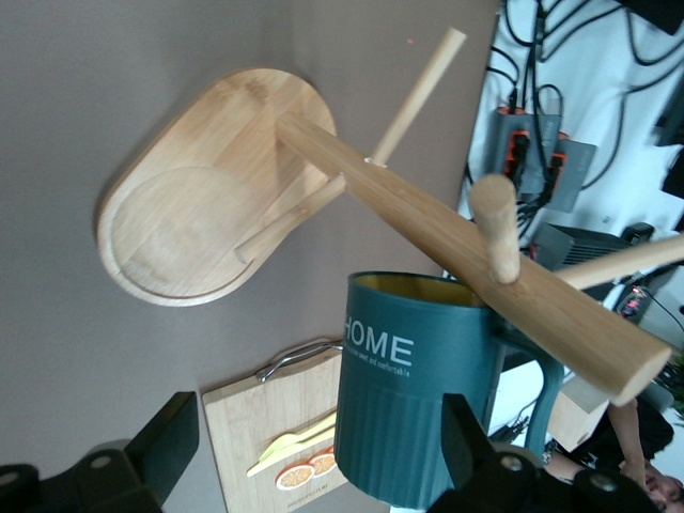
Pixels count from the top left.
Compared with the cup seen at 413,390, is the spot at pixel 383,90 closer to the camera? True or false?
false

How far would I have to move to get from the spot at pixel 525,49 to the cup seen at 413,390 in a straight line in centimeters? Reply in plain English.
Straight line: 41.2 centimeters.

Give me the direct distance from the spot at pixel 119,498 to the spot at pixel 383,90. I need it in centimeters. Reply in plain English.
Close to 35.8 centimeters.

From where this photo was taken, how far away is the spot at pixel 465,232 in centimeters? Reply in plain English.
It's 18.0 centimeters away.

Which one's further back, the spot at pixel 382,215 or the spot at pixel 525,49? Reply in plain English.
That's the spot at pixel 525,49.

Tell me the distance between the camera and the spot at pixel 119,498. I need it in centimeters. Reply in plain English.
The camera is 8.5 centimeters from the spot at pixel 119,498.

